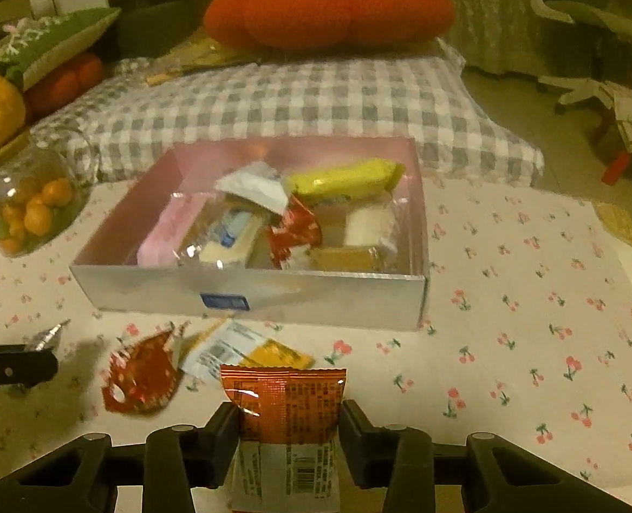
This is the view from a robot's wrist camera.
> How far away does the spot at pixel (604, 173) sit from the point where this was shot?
approx. 99.5 cm
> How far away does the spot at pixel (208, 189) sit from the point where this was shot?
approx. 41.2 cm
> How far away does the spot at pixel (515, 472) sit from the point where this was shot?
approx. 6.9 cm
